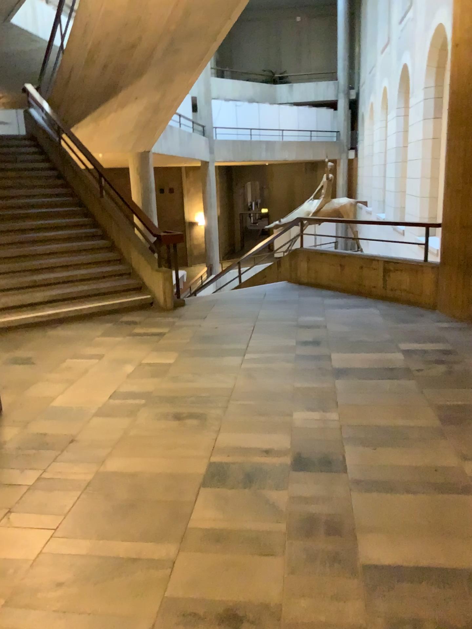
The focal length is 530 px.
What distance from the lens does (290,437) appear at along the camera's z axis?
3.17 m

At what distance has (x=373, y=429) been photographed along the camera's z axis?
3199mm

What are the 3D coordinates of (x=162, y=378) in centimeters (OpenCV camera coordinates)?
(-58, 56, 419)

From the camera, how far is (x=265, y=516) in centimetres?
245

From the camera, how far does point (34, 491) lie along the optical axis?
2.71 m

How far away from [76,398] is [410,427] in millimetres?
2345

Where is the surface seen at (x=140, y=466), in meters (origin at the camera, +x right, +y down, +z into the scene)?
(-0.53, 0.88, 2.91)

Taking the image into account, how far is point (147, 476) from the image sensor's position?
281 cm

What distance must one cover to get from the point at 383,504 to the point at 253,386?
1.62 m

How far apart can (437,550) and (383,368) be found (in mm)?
2096

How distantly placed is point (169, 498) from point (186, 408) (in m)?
1.06

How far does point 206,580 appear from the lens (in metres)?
2.07

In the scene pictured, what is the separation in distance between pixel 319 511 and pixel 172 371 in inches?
84.2

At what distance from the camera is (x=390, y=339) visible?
16.1 feet

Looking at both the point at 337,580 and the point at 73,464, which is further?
the point at 73,464

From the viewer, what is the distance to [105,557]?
2221 mm

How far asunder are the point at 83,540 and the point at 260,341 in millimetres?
2899

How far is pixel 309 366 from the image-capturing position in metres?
4.31

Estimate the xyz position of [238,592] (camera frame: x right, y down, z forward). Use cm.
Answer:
(1, 108, 200)
